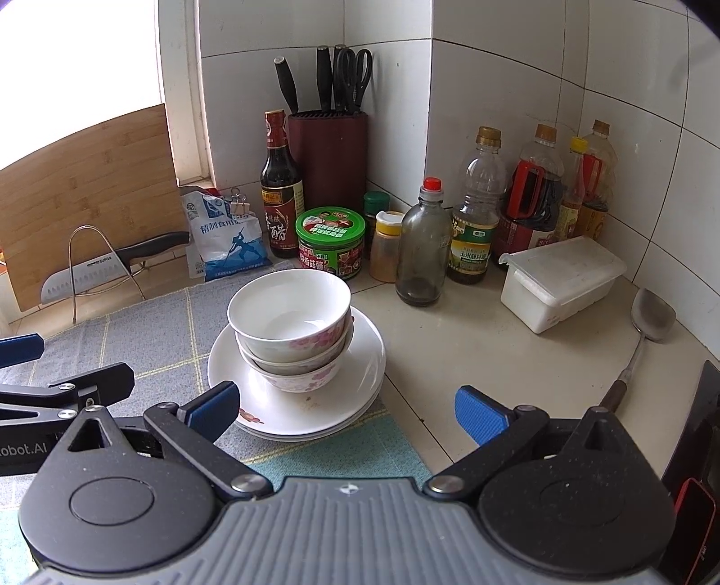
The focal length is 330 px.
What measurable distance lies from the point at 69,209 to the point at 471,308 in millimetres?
643

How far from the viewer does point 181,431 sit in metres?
0.075

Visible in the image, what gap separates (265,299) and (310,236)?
164mm

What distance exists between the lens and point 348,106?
45.1 centimetres

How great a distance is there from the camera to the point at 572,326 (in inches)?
16.57

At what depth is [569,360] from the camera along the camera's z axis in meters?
0.373

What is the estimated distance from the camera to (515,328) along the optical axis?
0.421 meters

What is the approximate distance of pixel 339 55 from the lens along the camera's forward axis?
428mm

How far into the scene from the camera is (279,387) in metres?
0.304

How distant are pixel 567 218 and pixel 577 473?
0.568 m

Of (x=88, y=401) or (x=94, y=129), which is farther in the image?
(x=94, y=129)

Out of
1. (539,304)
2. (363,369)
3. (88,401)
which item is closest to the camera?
(88,401)

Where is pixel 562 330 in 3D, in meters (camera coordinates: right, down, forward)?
(0.314, 0.033, 0.417)

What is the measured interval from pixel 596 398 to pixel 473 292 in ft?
0.795

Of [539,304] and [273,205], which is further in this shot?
[273,205]

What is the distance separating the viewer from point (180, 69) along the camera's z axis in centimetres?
44.5

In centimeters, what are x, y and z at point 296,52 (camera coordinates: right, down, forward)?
(-8.7, -43.6, 44.7)

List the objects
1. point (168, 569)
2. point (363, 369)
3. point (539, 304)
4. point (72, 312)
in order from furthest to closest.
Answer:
point (72, 312)
point (539, 304)
point (363, 369)
point (168, 569)

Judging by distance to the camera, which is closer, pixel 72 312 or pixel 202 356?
pixel 202 356

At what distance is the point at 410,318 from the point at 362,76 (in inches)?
14.82

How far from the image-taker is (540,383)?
34.9 cm

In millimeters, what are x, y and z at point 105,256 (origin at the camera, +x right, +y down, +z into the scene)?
(-381, -80, 423)

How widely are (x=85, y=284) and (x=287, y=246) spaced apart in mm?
355
